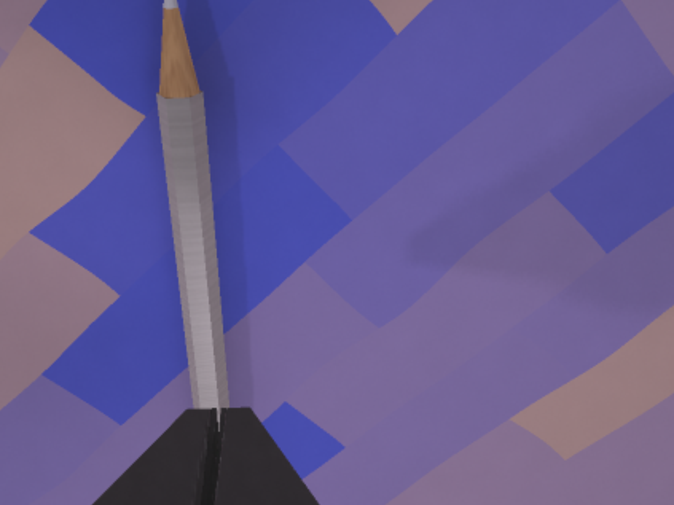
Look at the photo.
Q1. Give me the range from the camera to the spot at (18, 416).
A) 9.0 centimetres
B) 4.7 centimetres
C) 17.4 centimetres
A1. C) 17.4 centimetres

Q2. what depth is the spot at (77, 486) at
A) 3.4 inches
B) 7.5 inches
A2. B) 7.5 inches

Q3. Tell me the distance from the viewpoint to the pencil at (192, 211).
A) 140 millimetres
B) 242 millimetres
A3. A) 140 millimetres

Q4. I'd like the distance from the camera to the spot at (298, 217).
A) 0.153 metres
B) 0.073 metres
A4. A) 0.153 metres

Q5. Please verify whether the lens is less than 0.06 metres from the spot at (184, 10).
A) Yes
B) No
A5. B) No

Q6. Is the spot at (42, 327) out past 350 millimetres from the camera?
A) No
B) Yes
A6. A) No

